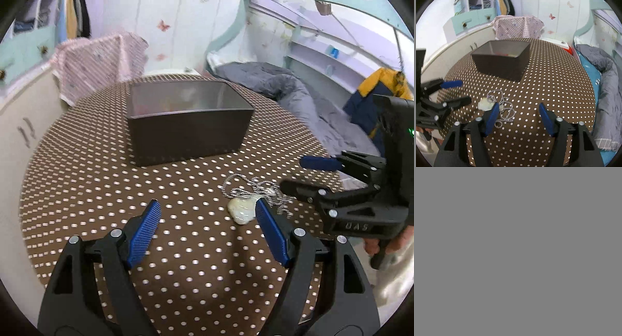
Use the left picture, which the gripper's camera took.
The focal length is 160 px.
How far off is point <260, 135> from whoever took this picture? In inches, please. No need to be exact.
10
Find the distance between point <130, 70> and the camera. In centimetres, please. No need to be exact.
75
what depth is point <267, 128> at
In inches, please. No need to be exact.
11
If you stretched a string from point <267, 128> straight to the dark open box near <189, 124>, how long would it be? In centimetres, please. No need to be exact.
18
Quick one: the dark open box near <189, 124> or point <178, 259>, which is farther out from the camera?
dark open box near <189, 124>
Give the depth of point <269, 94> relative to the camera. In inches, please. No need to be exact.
44
